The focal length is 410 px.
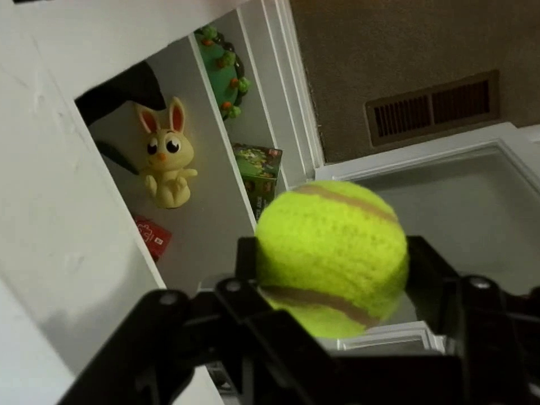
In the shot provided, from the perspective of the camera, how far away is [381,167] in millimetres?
1095

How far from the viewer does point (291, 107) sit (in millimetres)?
1070

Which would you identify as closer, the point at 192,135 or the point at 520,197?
the point at 192,135

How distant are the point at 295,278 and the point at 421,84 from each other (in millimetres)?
1099

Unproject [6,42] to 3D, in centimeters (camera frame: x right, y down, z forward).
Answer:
(-8.9, -5.4, 13.7)

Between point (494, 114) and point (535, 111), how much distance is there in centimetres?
9.8

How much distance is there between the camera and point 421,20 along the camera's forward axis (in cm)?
102.9

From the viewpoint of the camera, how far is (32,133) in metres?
0.14

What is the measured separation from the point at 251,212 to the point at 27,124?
1.464 ft

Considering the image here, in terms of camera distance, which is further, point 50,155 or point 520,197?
point 520,197

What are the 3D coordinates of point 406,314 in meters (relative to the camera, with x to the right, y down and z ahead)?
(0.211, 0.173, 0.642)

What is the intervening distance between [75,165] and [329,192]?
0.10 m

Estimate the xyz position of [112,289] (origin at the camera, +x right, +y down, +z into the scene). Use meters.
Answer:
(-0.064, 0.036, 0.166)

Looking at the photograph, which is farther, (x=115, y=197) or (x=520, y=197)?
(x=520, y=197)

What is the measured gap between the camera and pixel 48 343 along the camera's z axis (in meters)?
0.13

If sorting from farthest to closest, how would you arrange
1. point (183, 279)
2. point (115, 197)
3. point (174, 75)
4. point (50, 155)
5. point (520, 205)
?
point (520, 205)
point (183, 279)
point (174, 75)
point (115, 197)
point (50, 155)

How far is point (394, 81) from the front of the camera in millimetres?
1118

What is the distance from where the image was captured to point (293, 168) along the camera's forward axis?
1.14m

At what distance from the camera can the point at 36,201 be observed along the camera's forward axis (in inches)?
5.37

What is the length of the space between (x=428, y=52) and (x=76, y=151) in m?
1.09

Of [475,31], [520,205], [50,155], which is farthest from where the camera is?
[475,31]

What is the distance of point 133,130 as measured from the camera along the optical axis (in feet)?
1.71

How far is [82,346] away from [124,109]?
418mm
